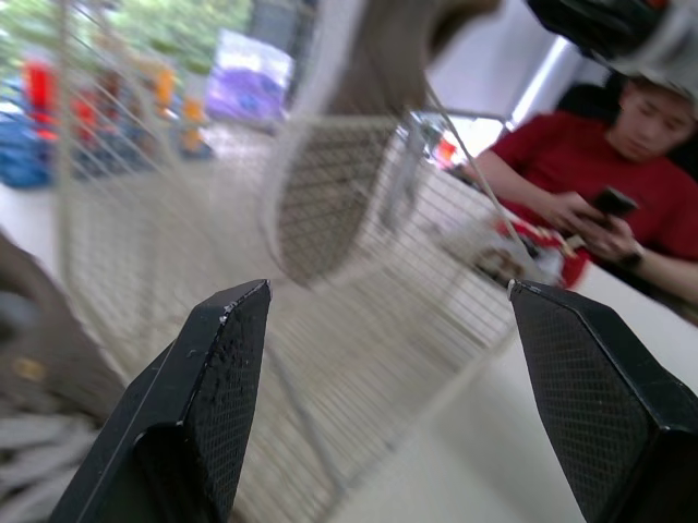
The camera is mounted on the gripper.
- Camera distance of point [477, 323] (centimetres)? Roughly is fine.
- Looking through the camera, point [477, 323] is about 44 cm away.
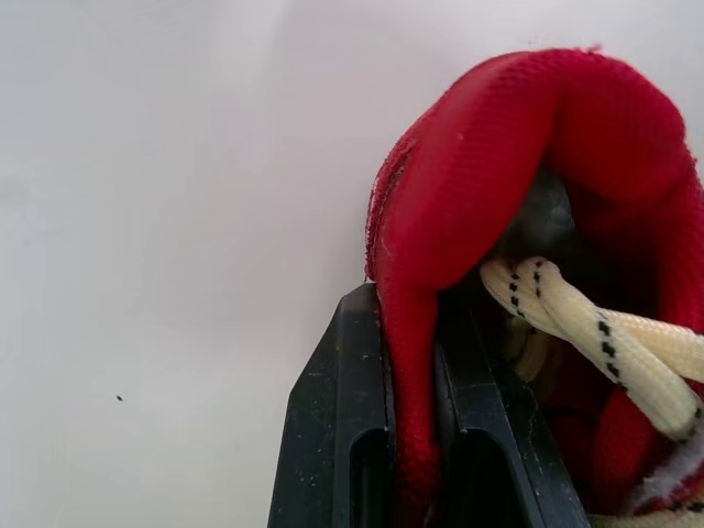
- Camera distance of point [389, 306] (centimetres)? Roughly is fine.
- Looking through the camera, point [389, 306] is about 7 cm away.
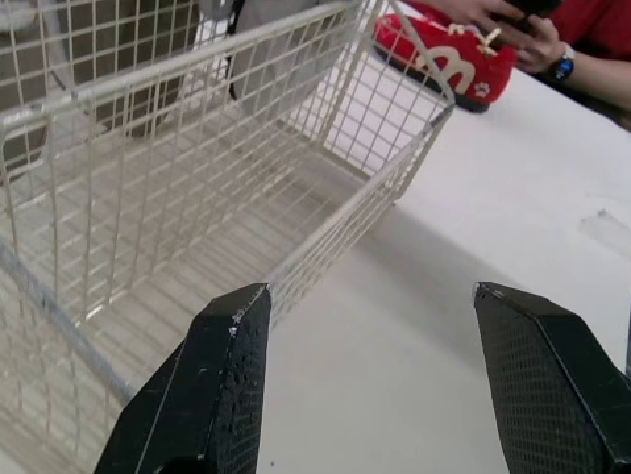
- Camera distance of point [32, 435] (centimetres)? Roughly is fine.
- Looking through the camera, point [32, 435] is about 20 cm away.
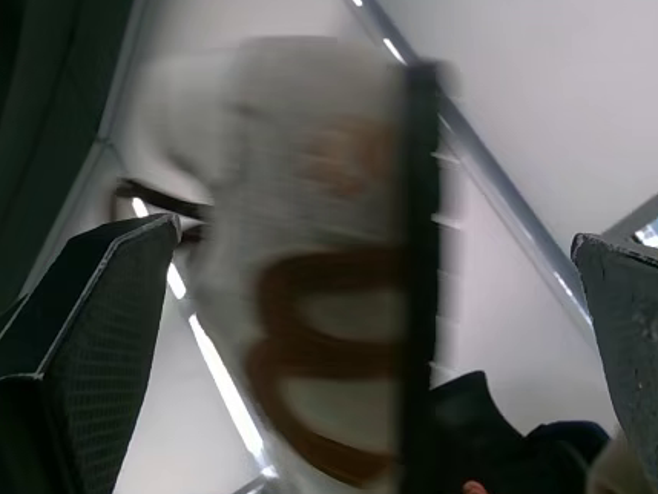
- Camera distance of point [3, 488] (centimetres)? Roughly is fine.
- Looking through the camera, point [3, 488] is about 6 cm away.
